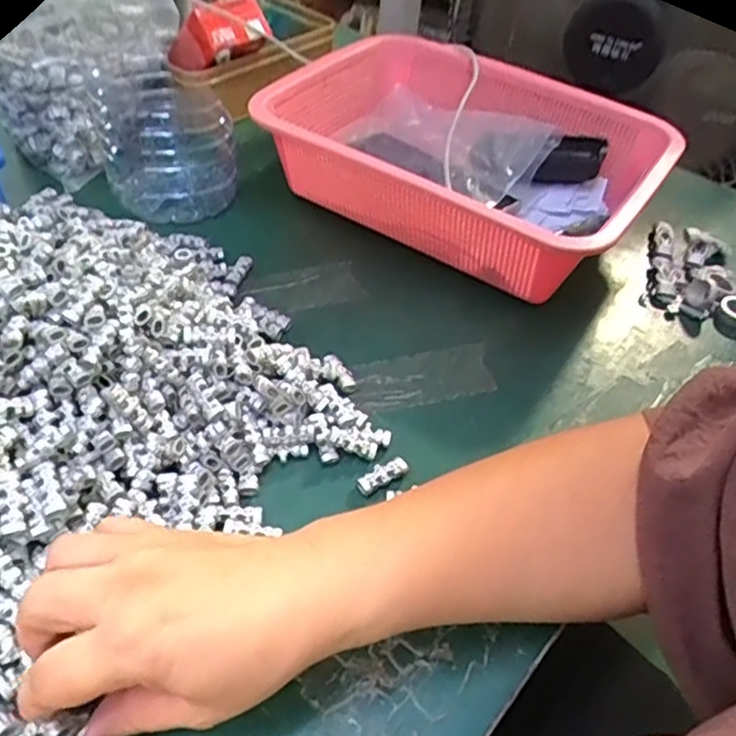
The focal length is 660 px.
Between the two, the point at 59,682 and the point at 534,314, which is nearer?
the point at 59,682

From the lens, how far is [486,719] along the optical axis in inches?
11.71

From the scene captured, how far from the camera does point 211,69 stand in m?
0.593

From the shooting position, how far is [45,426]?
340 mm

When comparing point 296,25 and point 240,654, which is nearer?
point 240,654

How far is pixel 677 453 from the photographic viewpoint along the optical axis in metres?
0.292

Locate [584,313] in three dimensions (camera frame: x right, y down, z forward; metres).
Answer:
(0.164, -0.042, 0.498)

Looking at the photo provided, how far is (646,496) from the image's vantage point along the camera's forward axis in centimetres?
28.6

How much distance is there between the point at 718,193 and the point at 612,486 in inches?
18.08

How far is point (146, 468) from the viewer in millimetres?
346

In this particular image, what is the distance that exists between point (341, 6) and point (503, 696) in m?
2.073

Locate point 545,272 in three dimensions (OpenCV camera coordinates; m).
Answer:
(0.121, -0.065, 0.447)

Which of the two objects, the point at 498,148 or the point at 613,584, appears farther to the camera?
the point at 498,148

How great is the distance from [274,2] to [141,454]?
0.589m

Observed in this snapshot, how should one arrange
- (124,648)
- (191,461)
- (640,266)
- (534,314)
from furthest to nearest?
(640,266) > (534,314) > (191,461) > (124,648)

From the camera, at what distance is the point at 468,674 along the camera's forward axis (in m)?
0.310

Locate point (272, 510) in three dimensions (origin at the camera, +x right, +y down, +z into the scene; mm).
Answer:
(-53, 78, 361)

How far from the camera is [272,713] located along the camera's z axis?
29.3cm

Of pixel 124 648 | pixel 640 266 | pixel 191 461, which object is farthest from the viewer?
pixel 640 266

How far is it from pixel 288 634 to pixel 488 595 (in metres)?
0.091

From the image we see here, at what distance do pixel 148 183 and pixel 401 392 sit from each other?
0.270 m

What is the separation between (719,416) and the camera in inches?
12.22

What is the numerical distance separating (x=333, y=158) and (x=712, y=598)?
369mm
